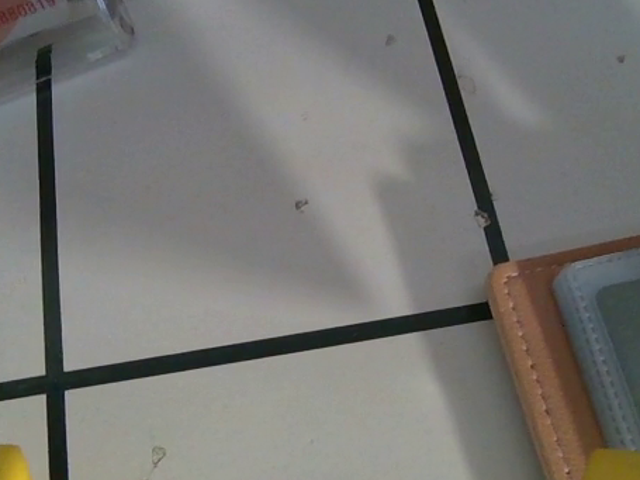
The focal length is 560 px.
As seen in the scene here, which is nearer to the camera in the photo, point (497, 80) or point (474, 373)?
point (474, 373)

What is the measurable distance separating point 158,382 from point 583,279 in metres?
0.090

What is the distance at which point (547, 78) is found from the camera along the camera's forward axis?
14.2 centimetres

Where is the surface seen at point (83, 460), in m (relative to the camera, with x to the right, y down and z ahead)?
(-0.048, 0.045, 0.108)

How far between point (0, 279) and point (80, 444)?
4.2cm

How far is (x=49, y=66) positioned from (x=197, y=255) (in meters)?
0.063

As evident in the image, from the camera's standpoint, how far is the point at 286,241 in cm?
12.5

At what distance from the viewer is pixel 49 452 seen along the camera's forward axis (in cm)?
10.8

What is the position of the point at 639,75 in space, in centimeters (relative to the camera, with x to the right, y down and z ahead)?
(7.9, -4.1, 14.3)

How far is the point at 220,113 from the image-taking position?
13.6cm

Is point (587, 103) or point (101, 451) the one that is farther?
point (587, 103)

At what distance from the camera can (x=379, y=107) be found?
0.138 meters

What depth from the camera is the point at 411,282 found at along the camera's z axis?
12.3 cm

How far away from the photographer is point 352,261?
124 mm

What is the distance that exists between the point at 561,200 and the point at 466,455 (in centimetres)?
6.2

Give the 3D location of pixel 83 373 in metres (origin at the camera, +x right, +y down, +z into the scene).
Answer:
(-0.050, 0.028, 0.114)

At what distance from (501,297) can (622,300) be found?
23mm

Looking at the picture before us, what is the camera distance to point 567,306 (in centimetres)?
11.3

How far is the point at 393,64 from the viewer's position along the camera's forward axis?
0.142 metres

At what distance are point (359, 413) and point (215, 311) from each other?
37 millimetres
